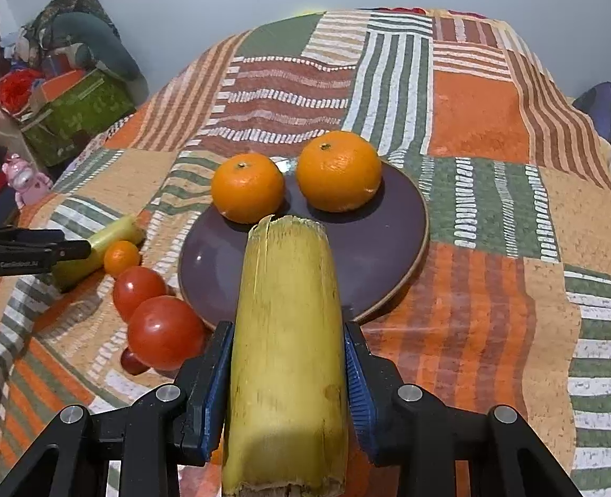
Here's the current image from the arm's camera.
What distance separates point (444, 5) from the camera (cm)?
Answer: 86.1
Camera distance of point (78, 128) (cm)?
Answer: 110.5
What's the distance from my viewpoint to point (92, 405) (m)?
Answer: 0.175
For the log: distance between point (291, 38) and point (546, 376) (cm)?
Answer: 53.1
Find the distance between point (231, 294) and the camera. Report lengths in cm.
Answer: 22.7
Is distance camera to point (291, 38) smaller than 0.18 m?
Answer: no
